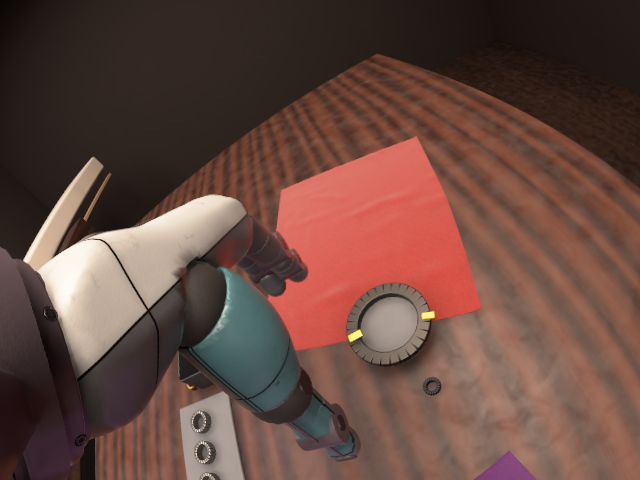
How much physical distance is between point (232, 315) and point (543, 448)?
35.1cm

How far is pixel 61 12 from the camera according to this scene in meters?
1.088

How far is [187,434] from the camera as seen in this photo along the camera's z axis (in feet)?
1.380

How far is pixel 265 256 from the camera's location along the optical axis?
19.0 centimetres

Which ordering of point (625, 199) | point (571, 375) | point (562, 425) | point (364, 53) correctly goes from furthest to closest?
1. point (364, 53)
2. point (625, 199)
3. point (571, 375)
4. point (562, 425)

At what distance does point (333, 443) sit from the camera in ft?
0.427

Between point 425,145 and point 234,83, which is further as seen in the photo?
point 234,83

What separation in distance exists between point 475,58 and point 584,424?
2.727m

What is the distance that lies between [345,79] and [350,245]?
0.733 m

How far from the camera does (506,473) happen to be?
21.2 centimetres

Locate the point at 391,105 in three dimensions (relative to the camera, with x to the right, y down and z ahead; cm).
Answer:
(18.5, -34.7, 72.1)

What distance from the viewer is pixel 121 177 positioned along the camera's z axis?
2.040 m

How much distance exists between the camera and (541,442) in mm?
213

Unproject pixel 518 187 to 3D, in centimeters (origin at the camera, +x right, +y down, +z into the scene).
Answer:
(31.6, -8.4, 40.9)

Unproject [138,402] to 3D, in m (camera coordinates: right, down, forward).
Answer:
(-0.048, 0.043, 0.063)

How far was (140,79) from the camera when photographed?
64.68 inches

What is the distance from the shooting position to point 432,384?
0.320 metres

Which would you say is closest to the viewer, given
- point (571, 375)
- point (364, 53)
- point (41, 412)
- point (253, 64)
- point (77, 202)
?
point (41, 412)

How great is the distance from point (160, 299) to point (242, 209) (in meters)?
0.083

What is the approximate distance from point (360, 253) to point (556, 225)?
0.312 meters

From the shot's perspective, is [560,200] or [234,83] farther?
[234,83]

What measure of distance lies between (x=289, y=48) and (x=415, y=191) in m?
1.862

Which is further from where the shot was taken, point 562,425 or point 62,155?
point 62,155
